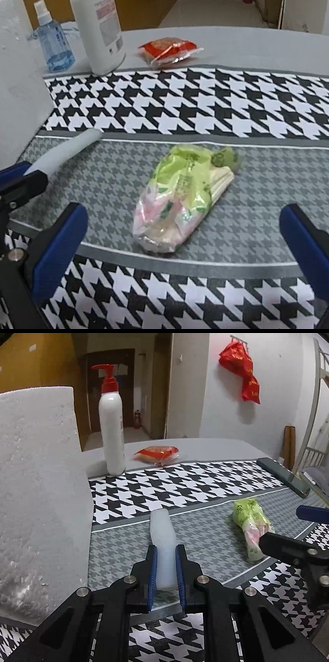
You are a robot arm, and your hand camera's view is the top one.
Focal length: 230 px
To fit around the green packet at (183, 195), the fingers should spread 0.044 m.
